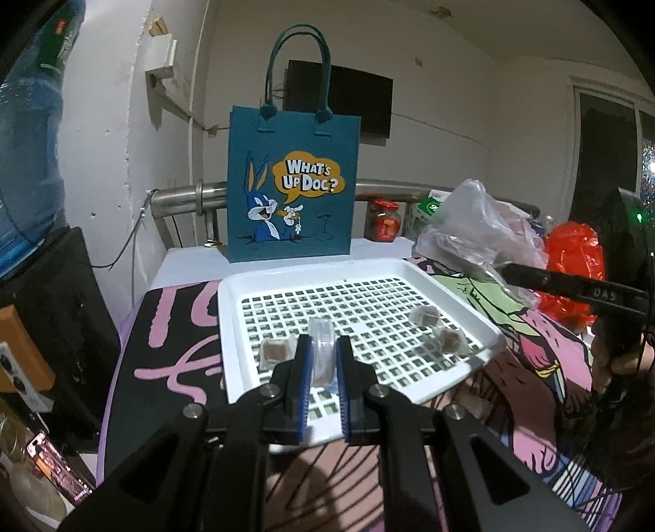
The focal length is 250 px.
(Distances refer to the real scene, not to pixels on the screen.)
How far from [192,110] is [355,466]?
1.169 m

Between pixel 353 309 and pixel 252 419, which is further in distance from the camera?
pixel 353 309

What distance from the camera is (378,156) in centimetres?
169.1

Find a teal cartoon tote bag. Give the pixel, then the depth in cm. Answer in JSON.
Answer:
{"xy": [292, 192], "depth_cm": 46.5}

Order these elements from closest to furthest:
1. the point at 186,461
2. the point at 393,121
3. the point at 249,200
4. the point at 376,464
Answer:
the point at 186,461
the point at 376,464
the point at 249,200
the point at 393,121

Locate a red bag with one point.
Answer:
(573, 266)

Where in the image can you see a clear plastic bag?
(474, 237)

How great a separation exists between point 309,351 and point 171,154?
29.00 inches

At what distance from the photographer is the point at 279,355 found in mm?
230

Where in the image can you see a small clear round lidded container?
[321,347]

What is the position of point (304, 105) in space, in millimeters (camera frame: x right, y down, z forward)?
(-125, -1062, 1301)

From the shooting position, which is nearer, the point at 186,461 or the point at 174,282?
the point at 186,461

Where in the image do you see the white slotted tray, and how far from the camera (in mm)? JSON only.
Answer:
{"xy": [229, 327], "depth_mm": 244}

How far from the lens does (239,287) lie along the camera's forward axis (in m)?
0.338

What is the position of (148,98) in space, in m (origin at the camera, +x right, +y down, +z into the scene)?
(-0.350, -0.354, 0.311)

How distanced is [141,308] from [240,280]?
0.162 metres

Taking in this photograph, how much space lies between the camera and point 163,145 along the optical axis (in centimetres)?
47.6

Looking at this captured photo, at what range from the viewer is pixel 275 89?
48.57 inches

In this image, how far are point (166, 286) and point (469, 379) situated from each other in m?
0.464

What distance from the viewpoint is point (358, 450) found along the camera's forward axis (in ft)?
0.562

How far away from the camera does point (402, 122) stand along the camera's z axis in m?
1.609

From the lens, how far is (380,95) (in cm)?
138.1
